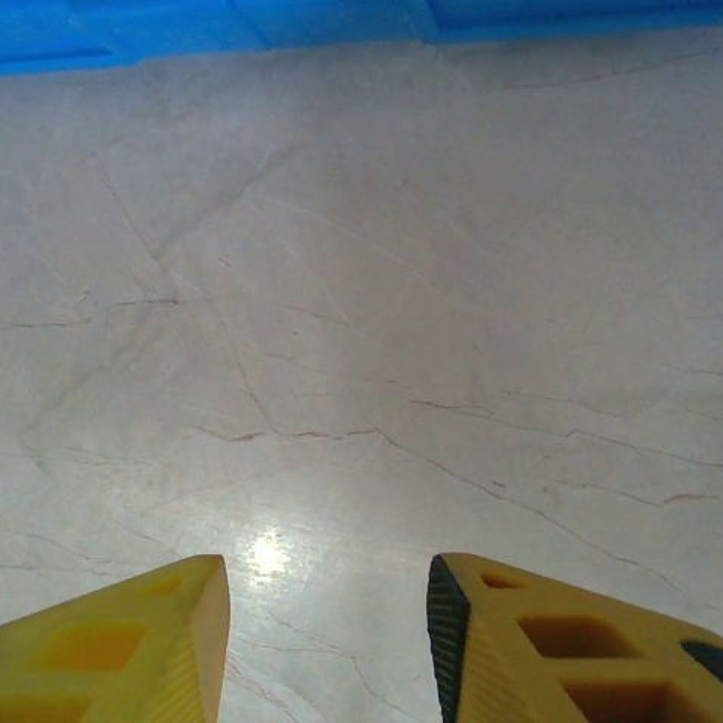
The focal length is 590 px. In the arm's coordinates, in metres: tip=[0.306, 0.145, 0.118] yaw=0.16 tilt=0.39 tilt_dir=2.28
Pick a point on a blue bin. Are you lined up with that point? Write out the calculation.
Blue bin: at (146, 38)
Spot straight below the gripper: (395, 427)
Gap right in the image: about -0.062 m
Gap up in the image: about 0.114 m
Image right, in the arm's axes = (cos(yaw), sin(yaw)) = (cos(0.16), sin(0.16)) = (0.987, 0.159)
Image up, in the arm's axes = (-sin(yaw), cos(yaw)) = (-0.159, 0.987)
Move = gap right * image right + gap up * image up = -0.062 * (0.987, 0.159) + 0.114 * (-0.159, 0.987) = (-0.079, 0.103) m
New position = tip + move = (0.306, 0.145) + (-0.079, 0.103) = (0.227, 0.248) m
Distance to move = sqrt((-0.079)^2 + 0.103^2) = 0.130 m
Lined up (within 0.02 m)? 0.130 >= 0.02, so no
